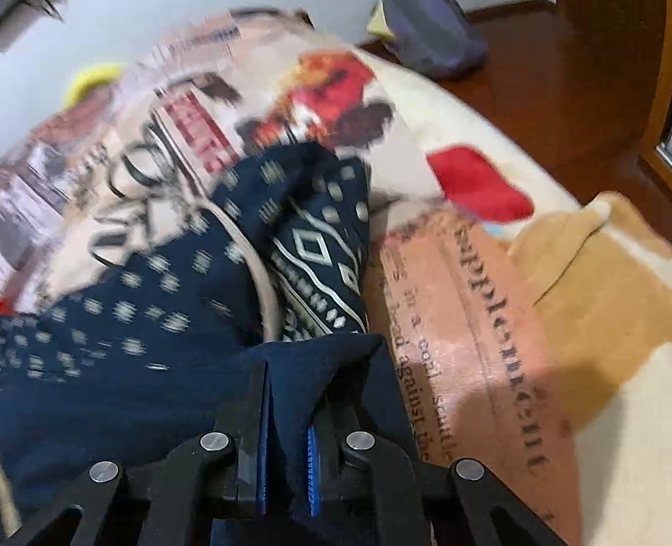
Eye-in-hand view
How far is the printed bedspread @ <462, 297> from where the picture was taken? 172 mm.
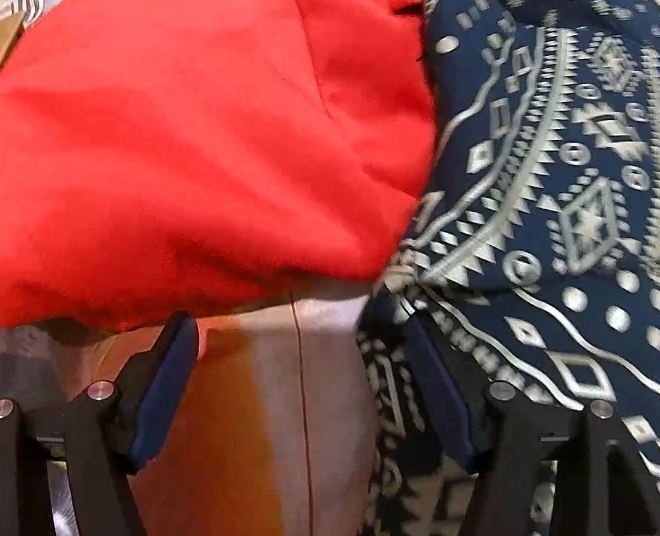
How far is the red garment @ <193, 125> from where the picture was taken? 115 mm.
